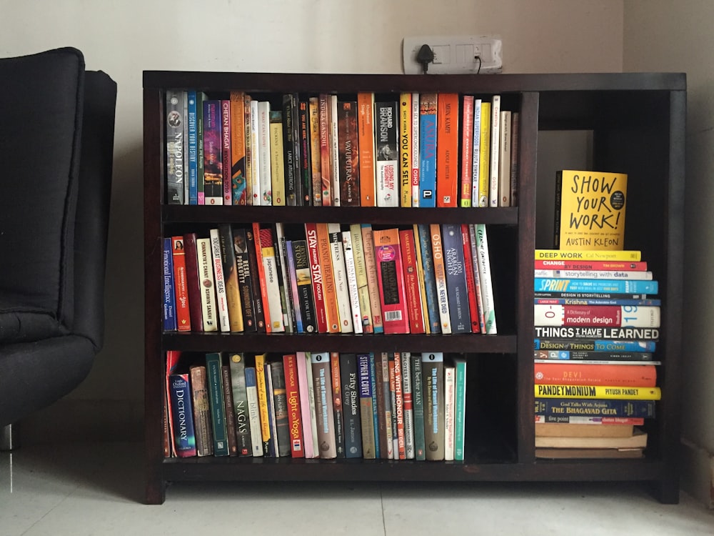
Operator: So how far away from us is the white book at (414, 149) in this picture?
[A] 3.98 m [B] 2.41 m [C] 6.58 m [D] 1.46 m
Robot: D
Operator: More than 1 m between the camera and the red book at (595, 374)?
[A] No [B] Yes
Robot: B
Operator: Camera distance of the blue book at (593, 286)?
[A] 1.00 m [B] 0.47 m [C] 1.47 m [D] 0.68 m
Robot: C
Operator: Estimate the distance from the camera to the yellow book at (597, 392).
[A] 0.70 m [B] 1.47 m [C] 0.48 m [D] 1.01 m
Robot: B
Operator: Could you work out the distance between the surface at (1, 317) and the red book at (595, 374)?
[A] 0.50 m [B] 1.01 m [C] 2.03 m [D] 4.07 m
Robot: B
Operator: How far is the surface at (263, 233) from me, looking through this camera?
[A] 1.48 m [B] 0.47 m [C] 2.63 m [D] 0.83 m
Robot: A
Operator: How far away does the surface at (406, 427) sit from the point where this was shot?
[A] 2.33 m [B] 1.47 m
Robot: B
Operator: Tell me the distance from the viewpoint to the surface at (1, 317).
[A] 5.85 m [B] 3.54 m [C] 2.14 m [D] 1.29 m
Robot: D
